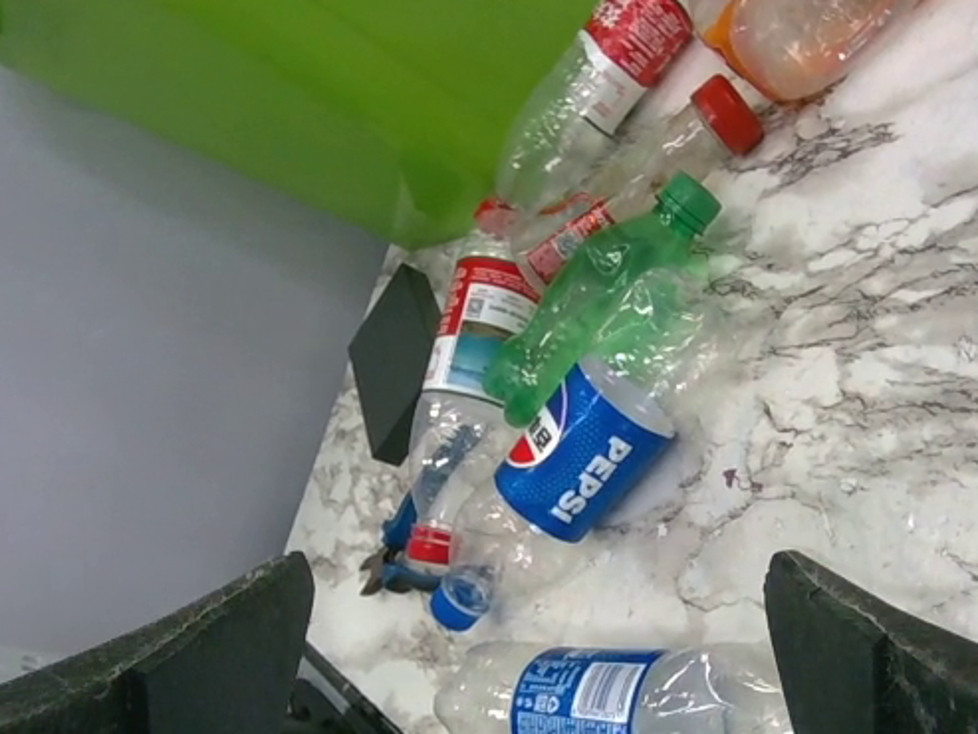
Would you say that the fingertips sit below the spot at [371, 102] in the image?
Yes.
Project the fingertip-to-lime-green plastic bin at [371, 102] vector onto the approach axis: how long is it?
16.0 inches.
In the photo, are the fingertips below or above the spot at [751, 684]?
Above.
